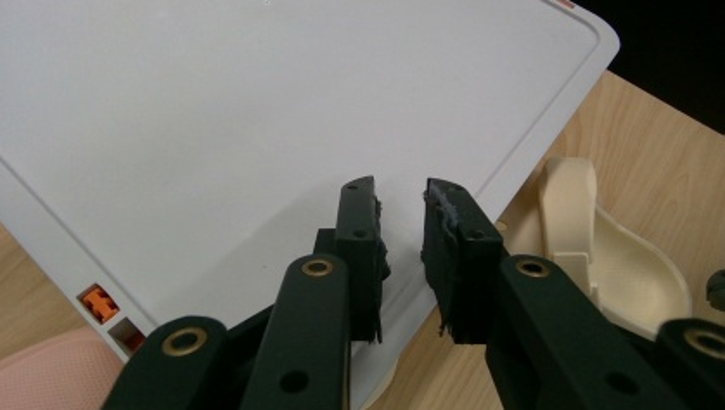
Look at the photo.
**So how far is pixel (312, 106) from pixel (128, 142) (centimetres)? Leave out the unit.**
5.4

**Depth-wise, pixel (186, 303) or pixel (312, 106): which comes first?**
pixel (186, 303)

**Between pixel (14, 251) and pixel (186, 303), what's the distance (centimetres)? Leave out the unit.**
26.5

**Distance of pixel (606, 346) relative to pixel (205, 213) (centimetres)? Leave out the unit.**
8.7

